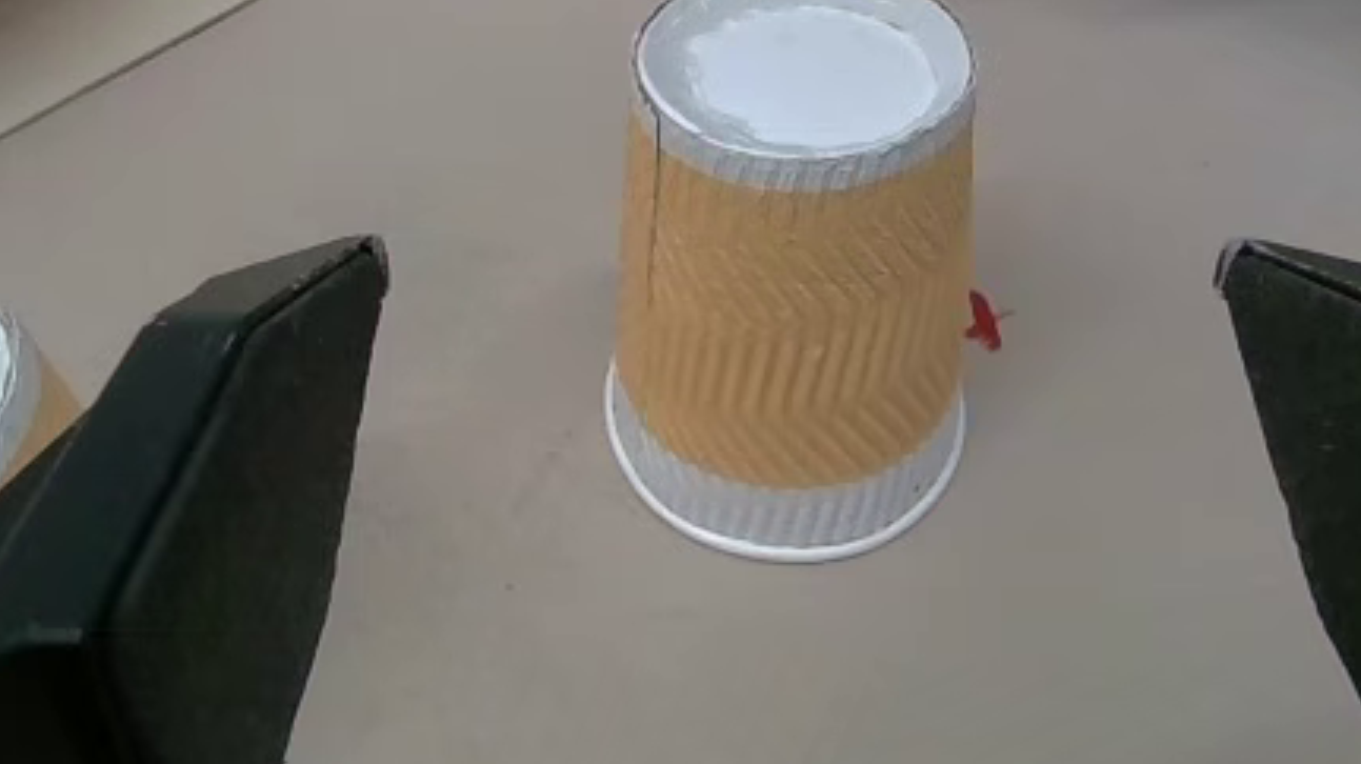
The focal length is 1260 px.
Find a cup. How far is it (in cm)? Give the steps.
Pixel: (784, 386)
Endpoints: (619, 254), (969, 268)
Apparent span = sqrt((969 - 619)**2 + (268 - 254)**2) = 350 px
Physical span ~ 5.6 cm
Depth = focal length * physical span / apparent span = 1260 * 5.6 / 350 = 20.2 cm
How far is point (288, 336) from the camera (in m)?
0.080
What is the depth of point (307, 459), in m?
0.083
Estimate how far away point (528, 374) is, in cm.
24.9
